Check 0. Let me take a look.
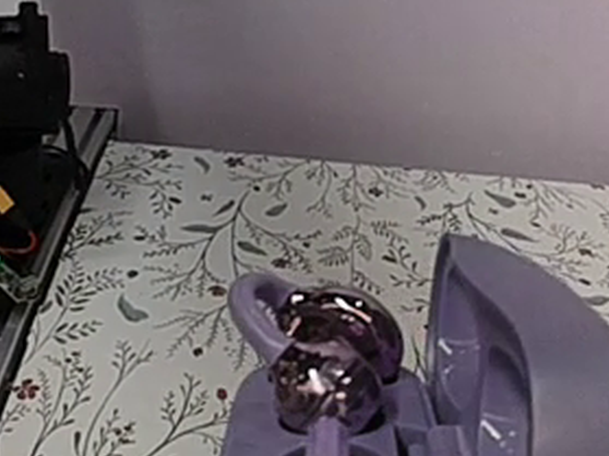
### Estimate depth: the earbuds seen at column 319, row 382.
0.088 m

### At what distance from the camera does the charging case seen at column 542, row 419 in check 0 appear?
0.057 m

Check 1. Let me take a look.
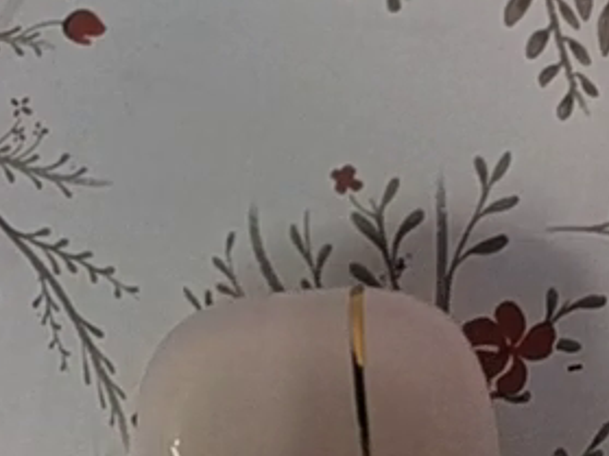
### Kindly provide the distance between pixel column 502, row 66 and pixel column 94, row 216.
0.064 m

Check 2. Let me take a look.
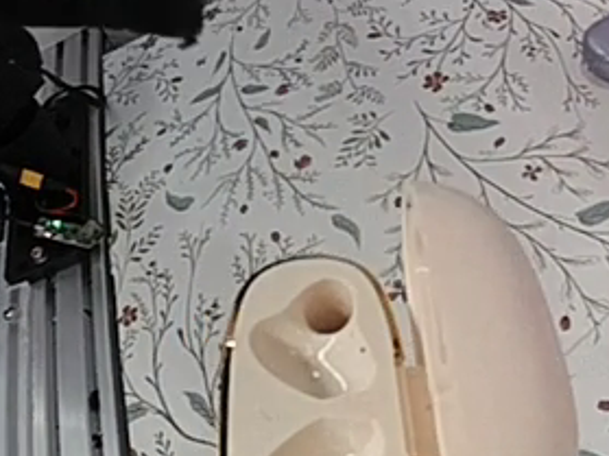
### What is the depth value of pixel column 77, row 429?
0.414 m

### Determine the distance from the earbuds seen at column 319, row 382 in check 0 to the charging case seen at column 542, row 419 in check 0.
0.036 m

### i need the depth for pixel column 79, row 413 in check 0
0.366 m

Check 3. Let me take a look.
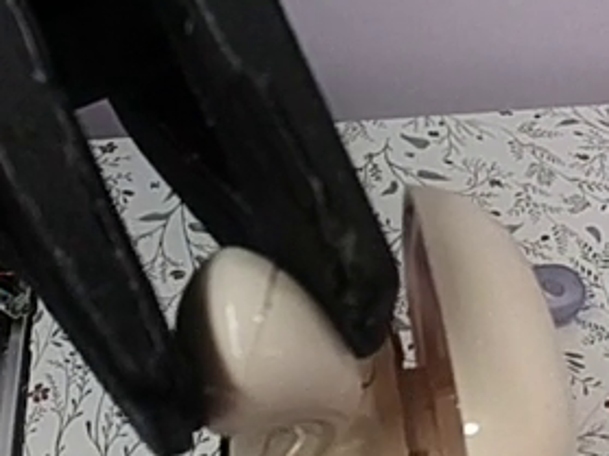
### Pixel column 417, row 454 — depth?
0.081 m

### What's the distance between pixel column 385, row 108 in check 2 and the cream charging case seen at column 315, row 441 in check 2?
0.422 m

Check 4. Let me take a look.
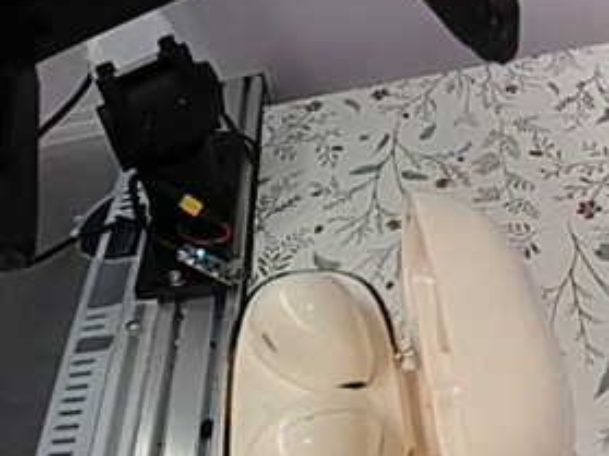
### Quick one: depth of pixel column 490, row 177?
0.559 m

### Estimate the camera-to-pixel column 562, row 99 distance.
0.618 m

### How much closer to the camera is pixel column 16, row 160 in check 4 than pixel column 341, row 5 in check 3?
0.604 m

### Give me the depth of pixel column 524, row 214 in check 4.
0.519 m

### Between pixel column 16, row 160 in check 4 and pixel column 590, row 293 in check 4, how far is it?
0.398 m

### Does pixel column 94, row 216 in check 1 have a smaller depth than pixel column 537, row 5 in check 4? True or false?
true

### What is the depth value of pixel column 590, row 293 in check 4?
0.449 m

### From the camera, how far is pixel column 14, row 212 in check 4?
0.121 m

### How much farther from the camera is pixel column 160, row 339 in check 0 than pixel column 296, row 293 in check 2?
0.326 m

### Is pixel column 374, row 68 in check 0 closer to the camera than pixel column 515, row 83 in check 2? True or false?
false

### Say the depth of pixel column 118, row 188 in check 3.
0.646 m

